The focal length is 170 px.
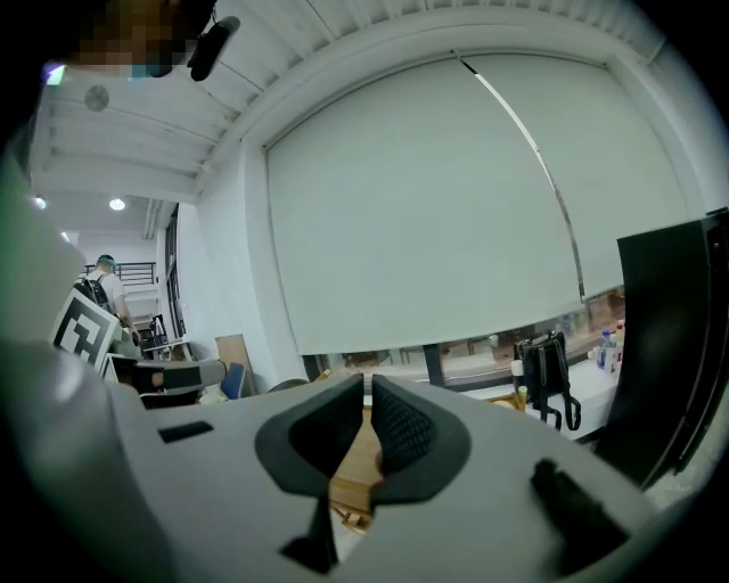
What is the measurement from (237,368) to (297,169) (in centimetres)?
149.0

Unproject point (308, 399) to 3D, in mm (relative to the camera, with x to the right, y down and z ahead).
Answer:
(-28, 51, 71)

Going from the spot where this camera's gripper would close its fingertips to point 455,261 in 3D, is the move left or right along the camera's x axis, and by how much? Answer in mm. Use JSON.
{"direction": "right", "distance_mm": 414}

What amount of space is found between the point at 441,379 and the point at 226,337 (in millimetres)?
1703

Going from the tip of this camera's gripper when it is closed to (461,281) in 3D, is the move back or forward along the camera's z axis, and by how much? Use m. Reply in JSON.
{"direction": "forward", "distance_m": 0.638}

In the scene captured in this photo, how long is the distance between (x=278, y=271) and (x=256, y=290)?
9.09 inches

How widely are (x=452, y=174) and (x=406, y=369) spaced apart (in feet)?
4.193

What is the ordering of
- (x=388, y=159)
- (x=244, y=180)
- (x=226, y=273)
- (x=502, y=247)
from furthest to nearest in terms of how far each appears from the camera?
(x=226, y=273) > (x=244, y=180) > (x=388, y=159) > (x=502, y=247)

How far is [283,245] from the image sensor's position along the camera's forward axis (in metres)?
1.147

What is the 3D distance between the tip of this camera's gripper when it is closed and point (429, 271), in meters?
0.769

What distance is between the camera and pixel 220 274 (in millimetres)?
1204

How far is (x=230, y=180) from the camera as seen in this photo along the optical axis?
43.67 inches

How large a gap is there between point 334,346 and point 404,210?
892 mm

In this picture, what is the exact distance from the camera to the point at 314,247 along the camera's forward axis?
1037 millimetres

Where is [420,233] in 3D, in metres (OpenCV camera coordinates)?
(0.258, -0.279, 0.799)

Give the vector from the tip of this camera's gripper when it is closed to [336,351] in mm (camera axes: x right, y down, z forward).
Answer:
(-192, 329, 932)

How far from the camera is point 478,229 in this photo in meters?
0.694

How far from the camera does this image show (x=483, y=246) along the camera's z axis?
0.693 metres

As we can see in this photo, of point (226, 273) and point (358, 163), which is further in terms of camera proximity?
point (226, 273)

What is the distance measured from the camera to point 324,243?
1.010 meters

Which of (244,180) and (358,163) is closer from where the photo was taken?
(358,163)

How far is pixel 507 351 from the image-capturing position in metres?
0.934

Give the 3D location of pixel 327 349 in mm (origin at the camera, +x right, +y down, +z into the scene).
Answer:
(-264, 378, 1065)

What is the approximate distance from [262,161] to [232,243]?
2.595ft

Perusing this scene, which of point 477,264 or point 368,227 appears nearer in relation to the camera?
point 477,264

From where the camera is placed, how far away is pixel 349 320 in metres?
0.985

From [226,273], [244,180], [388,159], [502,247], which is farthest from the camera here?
[226,273]
